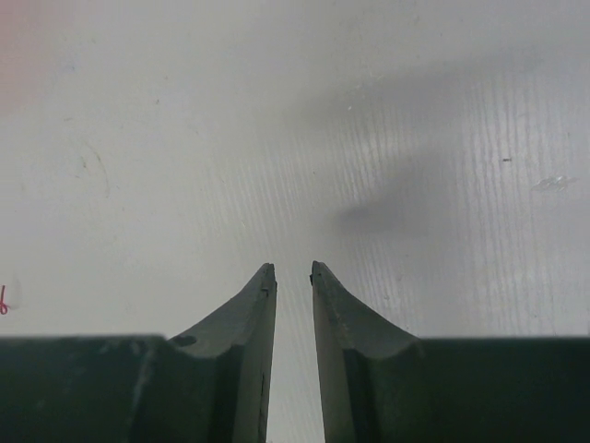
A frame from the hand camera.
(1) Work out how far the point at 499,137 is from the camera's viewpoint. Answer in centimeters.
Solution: 18.9
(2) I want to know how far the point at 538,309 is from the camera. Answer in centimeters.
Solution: 19.8
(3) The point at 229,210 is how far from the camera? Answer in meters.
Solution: 0.249
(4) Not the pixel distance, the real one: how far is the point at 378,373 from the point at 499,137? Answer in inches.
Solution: 7.5
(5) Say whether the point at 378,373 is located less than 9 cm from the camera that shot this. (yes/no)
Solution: yes
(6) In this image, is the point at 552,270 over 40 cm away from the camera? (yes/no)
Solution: no
